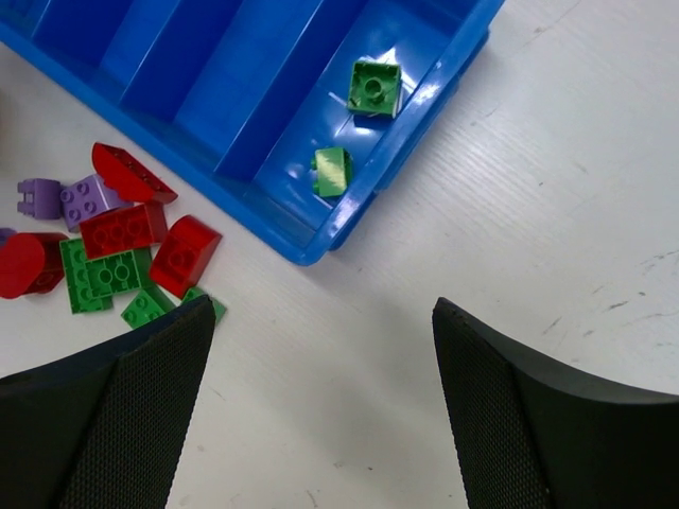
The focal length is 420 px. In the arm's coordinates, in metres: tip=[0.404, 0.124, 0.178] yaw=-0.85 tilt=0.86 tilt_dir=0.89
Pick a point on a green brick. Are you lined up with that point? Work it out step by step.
Green brick: pixel (74, 259)
Where the gripper would land if lowered vertically: (373, 273)
Gap right in the picture ≈ -0.251 m
Gap up in the picture ≈ 0.007 m
Picture right, in the arm's axes = (cos(yaw), sin(yaw)) = (cos(-0.85), sin(-0.85)) = (0.660, -0.751)
Picture up, in the arm's axes = (-sin(yaw), cos(yaw)) = (0.751, 0.660)
Move = gap right × picture right + gap up × picture up = -0.251 × (0.660, -0.751) + 0.007 × (0.751, 0.660) = (-0.160, 0.193) m
Target = tip + move = (0.404, 0.124) + (-0.160, 0.193) = (0.244, 0.317) m
Distance to move = √((-0.160)² + 0.193²) = 0.251 m
Lined up (within 0.02 m)? 0.251 ≥ 0.02, so no
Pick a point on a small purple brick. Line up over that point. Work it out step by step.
Small purple brick: pixel (88, 198)
Where the gripper would land if lowered vertically: (373, 273)
Gap right in the picture ≈ -0.228 m
Gap up in the picture ≈ 0.057 m
Picture right, in the arm's axes = (cos(yaw), sin(yaw)) = (cos(-0.85), sin(-0.85)) = (0.660, -0.751)
Picture up, in the arm's axes = (-sin(yaw), cos(yaw)) = (0.751, 0.660)
Move = gap right × picture right + gap up × picture up = -0.228 × (0.660, -0.751) + 0.057 × (0.751, 0.660) = (-0.108, 0.209) m
Target = tip + move = (0.404, 0.124) + (-0.108, 0.209) = (0.296, 0.333) m
Distance to move = √((-0.108)² + 0.209²) = 0.235 m
Already lined up (within 0.02 m)? 0.235 ≥ 0.02, so no
